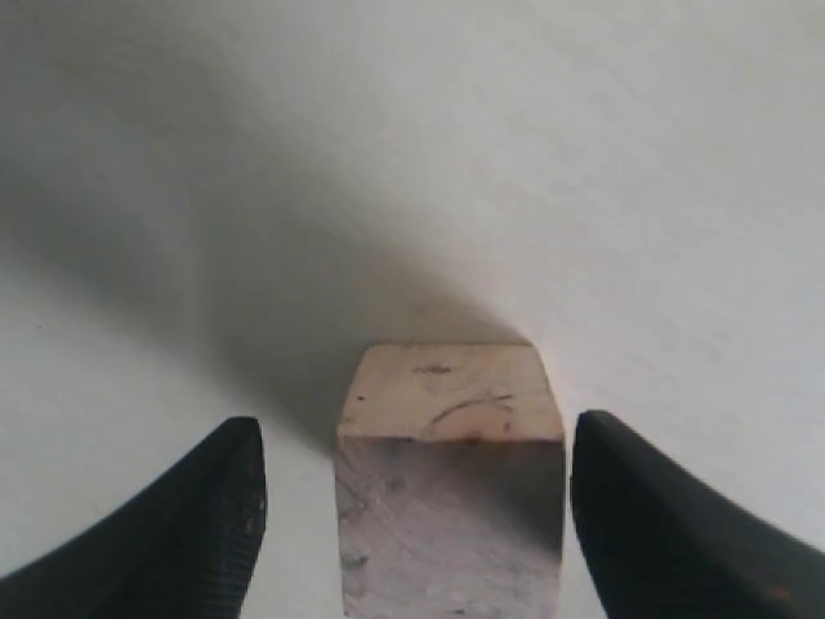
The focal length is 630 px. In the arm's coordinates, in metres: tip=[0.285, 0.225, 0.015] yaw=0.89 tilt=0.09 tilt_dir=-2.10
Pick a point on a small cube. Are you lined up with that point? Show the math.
Small cube: at (453, 477)
Spot straight below the gripper: (418, 463)
Error right in the picture ≈ 0.007 m
Error up in the picture ≈ 0.006 m, ignoring height (the point only appears below the landing spot because of the viewpoint)
Picture right, in the arm's axes = (cos(yaw), sin(yaw)) = (cos(0.89), sin(0.89)) = (0.629, 0.777)
Picture up, in the arm's axes = (-sin(yaw), cos(yaw)) = (-0.777, 0.629)
Move = error right × picture right + error up × picture up = 0.007 × (0.629, 0.777) + 0.006 × (-0.777, 0.629) = (0.000, 0.009) m
Target = tip + move = (0.285, 0.225) + (0.000, 0.009) = (0.285, 0.234) m
Distance to move = √(0.000² + 0.009²) = 0.009 m
Lined up (within 0.02 m)? 0.009 < 0.02, so yes
